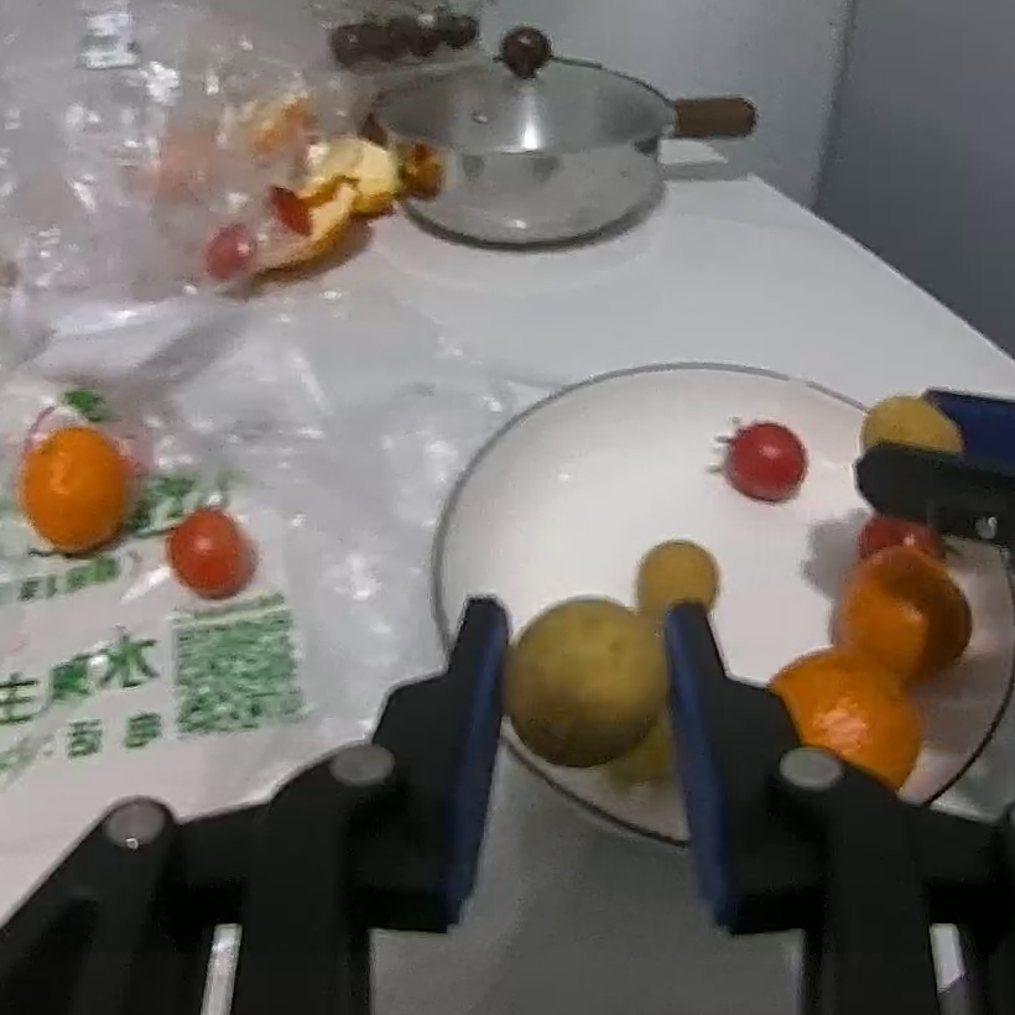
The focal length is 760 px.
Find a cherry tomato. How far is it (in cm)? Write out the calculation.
Pixel: (760, 459)
Endpoints: (725, 461), (806, 461)
Size in pixels = 806 - 725 = 81 px
Physical size ≈ 2.8 cm
Distance from the camera = focal length · physical size / size in pixels = 760 · 2.8 / 81 = 26.3 cm
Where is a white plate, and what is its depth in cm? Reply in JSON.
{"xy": [609, 470], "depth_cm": 26.6}
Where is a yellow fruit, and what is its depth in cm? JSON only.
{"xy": [588, 666], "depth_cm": 10.5}
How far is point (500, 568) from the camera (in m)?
0.23
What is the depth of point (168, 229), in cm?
31.5
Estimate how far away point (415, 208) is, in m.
0.41
